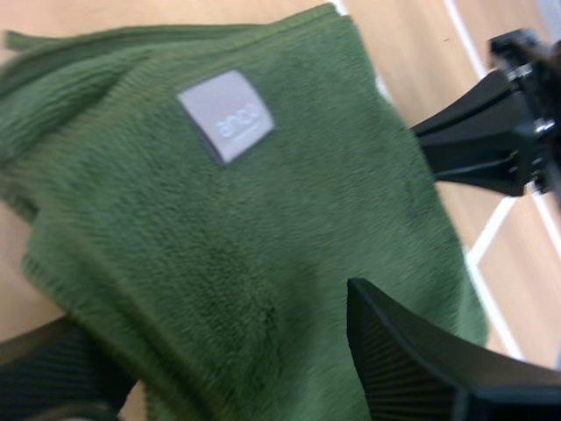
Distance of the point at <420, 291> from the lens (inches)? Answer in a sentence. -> The z-distance from the camera to the point at <420, 291> is 6.3 in.
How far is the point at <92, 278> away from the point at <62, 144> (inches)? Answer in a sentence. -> In the real scene, the point at <92, 278> and the point at <62, 144> are separated by 1.4 in, point to point.
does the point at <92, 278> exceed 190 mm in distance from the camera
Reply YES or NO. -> NO.
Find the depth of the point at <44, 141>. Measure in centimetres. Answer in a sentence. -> The camera is separated from the point at <44, 141> by 9.1 cm.
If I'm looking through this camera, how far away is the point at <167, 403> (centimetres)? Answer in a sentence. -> In camera coordinates, the point at <167, 403> has a depth of 9.5 cm.
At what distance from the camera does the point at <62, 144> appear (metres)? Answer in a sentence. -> The estimated depth of the point at <62, 144> from the camera is 0.087 m.
